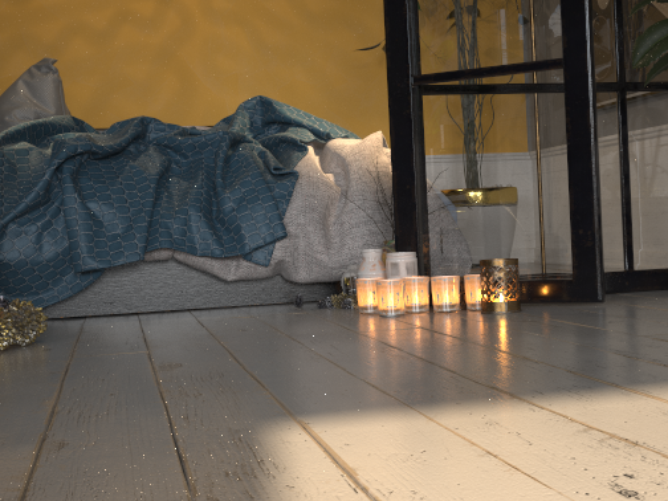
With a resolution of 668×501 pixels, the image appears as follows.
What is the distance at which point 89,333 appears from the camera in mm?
3153

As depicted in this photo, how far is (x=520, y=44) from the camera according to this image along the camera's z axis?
3187 mm

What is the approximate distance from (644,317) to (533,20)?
93 centimetres

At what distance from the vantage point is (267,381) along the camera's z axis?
1.97m

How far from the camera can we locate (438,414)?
152cm

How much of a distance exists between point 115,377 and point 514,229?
1425 mm

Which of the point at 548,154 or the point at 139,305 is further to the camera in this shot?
the point at 139,305

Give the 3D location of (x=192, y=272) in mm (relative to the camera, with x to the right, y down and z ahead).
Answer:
(-447, 70, 3821)

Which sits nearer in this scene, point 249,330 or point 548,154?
point 249,330

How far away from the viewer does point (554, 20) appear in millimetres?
3124

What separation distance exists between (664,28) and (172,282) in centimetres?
173

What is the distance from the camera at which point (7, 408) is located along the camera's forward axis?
1.79 meters

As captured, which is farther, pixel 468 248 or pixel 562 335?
pixel 468 248

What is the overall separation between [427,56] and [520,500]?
2.46 meters

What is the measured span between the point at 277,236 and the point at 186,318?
1.31 feet

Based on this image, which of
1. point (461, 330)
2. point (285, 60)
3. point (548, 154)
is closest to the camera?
point (461, 330)

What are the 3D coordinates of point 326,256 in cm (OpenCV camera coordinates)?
(-2, 2, 372)

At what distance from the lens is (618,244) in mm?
3554

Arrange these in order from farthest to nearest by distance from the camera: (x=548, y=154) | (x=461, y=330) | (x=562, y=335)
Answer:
1. (x=548, y=154)
2. (x=461, y=330)
3. (x=562, y=335)

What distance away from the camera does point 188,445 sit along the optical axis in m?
1.42

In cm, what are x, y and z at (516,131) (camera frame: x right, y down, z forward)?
(50, -33, 321)

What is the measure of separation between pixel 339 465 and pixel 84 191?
259cm

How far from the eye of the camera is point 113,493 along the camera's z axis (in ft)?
3.88
